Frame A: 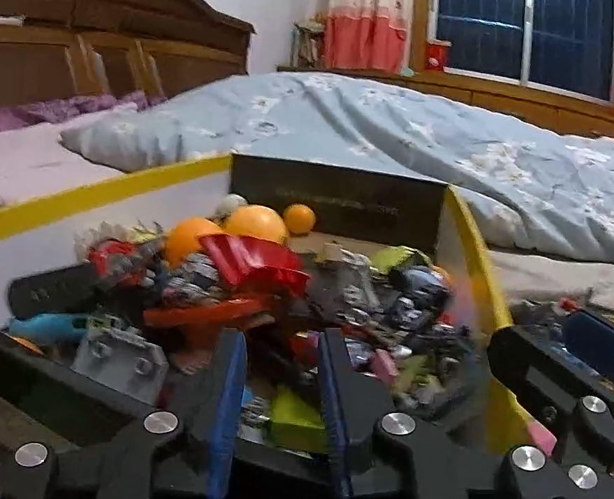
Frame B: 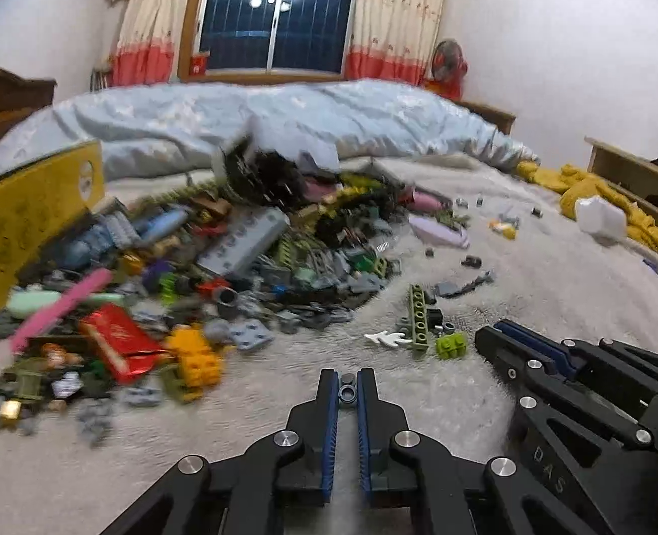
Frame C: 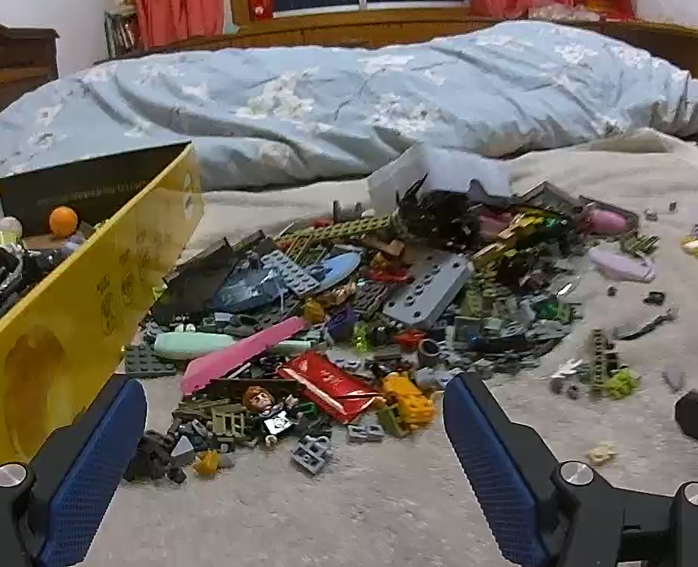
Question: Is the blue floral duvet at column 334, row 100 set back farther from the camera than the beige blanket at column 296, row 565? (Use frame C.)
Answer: Yep.

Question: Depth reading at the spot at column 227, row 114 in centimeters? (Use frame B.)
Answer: Roughly 57.3 cm.

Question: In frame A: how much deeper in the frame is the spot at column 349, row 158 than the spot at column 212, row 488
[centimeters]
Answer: Roughly 70.0 cm.

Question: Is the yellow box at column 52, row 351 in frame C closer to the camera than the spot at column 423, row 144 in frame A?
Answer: Yep.

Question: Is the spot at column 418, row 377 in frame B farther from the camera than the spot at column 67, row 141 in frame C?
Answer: Nope.

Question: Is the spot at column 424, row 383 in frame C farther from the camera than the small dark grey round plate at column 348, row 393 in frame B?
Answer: Yep.

